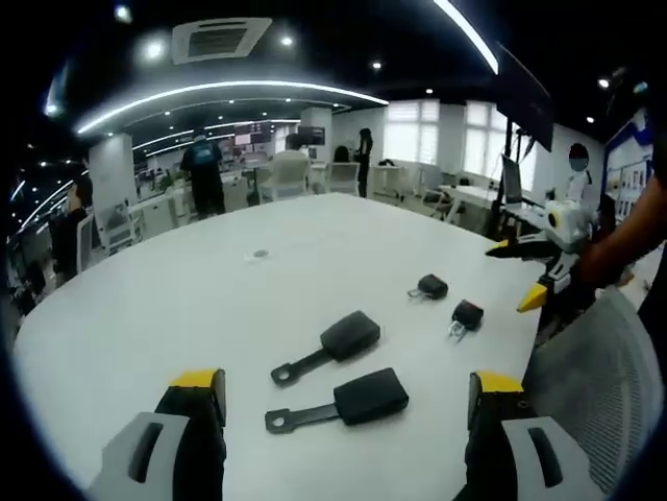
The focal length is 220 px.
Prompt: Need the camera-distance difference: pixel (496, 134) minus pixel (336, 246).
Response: 2.42m

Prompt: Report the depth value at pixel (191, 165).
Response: 2.00m

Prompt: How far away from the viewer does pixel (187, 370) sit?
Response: 0.23m

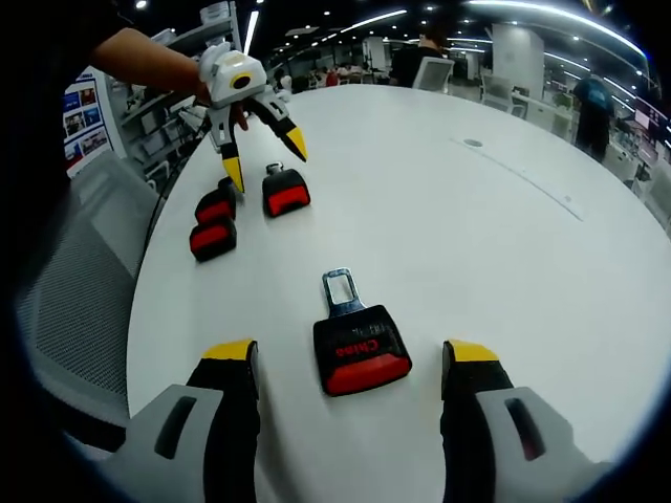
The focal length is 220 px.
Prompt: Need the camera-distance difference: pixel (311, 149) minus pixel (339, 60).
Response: -4.08m

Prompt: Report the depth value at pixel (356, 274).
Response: 0.17m

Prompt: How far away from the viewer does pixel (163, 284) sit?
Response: 0.20m

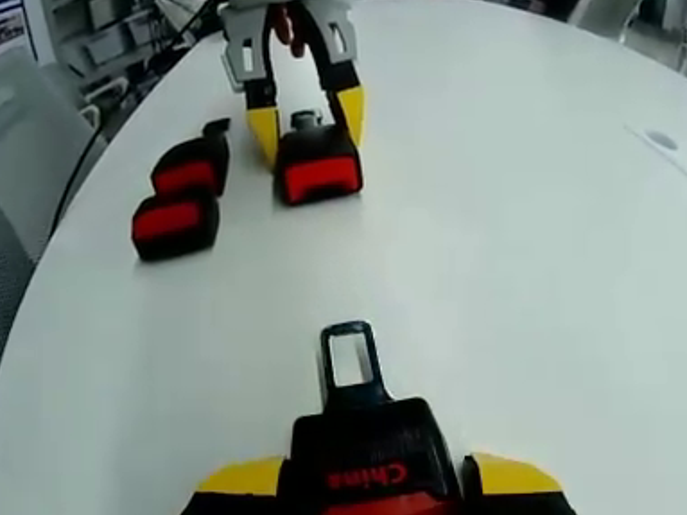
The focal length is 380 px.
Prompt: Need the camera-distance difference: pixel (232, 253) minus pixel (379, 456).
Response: 0.12m

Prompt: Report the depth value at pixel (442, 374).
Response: 0.14m

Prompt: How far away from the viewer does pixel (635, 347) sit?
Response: 0.13m

